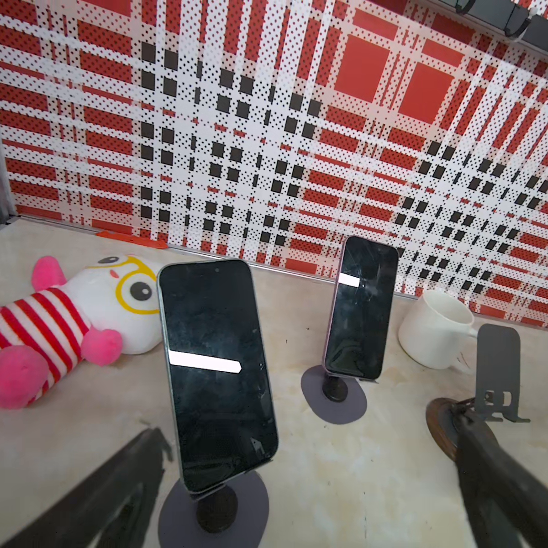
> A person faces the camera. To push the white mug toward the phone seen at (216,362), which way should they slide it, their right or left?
Right.
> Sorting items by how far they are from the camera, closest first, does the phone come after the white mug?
No.
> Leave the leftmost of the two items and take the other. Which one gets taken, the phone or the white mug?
The white mug.
